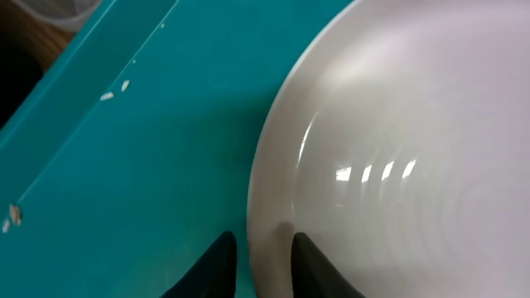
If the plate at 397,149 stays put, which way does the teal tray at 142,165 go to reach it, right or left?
Right
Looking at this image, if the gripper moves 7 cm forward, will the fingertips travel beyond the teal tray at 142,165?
Yep
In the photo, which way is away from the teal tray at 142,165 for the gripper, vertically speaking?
Down
